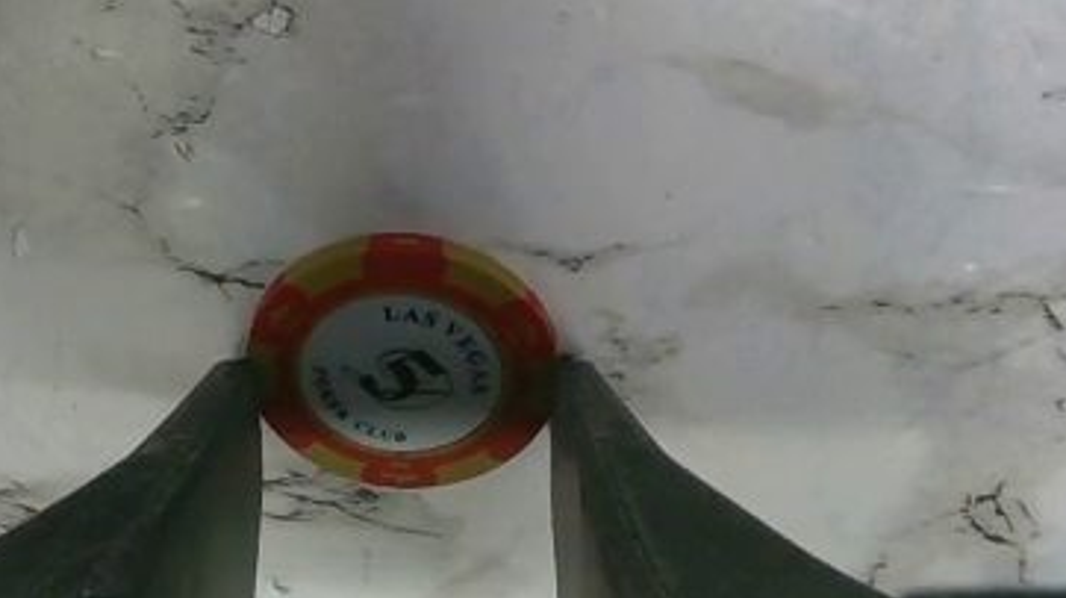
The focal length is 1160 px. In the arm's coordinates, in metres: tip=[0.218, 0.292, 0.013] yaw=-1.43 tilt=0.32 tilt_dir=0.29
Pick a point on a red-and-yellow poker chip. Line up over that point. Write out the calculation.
Red-and-yellow poker chip: pixel (404, 352)
Going straight down, the gripper lands at: (414, 391)
Gap right in the image ≈ -0.001 m
Gap up in the image ≈ 0.008 m
Image right, in the arm's axes = (cos(yaw), sin(yaw)) = (cos(-1.43), sin(-1.43)) = (0.140, -0.990)
Image up, in the arm's axes = (-sin(yaw), cos(yaw)) = (0.990, 0.140)
Move = gap right · image right + gap up · image up = -0.001 · (0.140, -0.990) + 0.008 · (0.990, 0.140) = (0.008, 0.002) m
Goal = tip + move = (0.218, 0.292) + (0.008, 0.002) = (0.226, 0.294) m
Distance to move = √(0.008² + 0.002²) = 0.008 m
Lined up already (within 0.02 m)? 0.008 < 0.02, so yes
